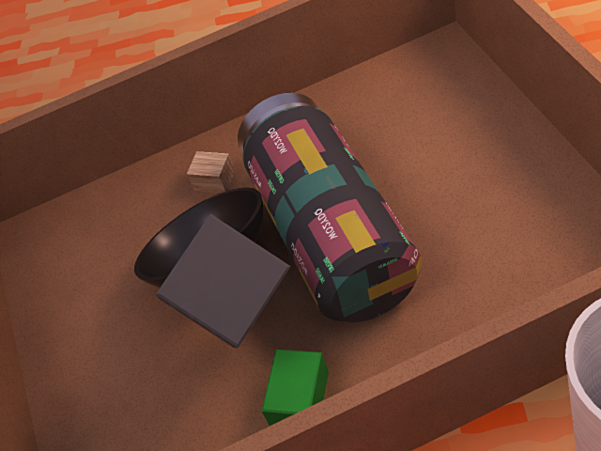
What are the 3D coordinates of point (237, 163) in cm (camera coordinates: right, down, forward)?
(-4.5, -4.5, 59.6)

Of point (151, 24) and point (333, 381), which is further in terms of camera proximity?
point (151, 24)

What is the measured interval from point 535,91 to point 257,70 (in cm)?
19.4

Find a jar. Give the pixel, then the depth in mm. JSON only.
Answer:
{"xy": [327, 209], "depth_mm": 469}

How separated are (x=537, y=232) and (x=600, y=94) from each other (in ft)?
0.292

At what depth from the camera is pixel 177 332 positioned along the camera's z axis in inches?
20.38

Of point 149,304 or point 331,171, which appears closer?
point 331,171

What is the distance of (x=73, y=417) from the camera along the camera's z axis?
49.5cm

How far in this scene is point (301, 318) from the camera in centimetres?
50.6

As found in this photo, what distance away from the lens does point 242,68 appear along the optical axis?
1.951 feet

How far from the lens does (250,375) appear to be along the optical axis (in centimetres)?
48.8

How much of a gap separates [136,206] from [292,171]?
0.485ft

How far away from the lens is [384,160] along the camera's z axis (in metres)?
0.570

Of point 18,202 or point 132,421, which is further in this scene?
point 18,202

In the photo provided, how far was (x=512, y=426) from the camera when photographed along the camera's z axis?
1.449 ft

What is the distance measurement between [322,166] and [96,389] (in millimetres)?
191

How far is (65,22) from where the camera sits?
2.465 feet

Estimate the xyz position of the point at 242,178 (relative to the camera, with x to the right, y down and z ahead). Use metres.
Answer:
(-0.041, -0.033, 0.586)
